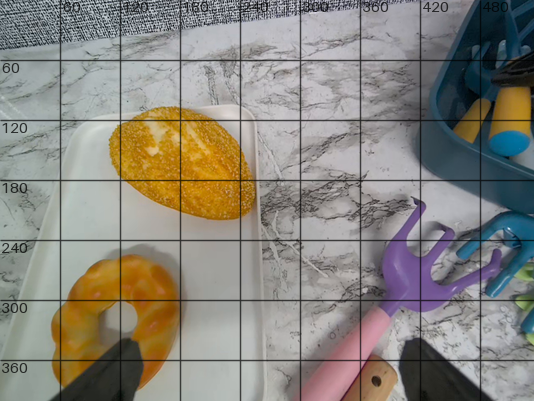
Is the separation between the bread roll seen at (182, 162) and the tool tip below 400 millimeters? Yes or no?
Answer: Yes.
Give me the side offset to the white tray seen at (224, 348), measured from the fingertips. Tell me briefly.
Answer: About 34 millimeters to the left, I think.
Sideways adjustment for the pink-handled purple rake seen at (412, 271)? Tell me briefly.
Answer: Probably 123 millimeters to the right.
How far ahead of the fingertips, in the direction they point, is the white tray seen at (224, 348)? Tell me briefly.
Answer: 88 millimeters along the approach axis.
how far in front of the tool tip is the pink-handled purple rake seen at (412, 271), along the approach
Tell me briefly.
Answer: About 116 millimeters.
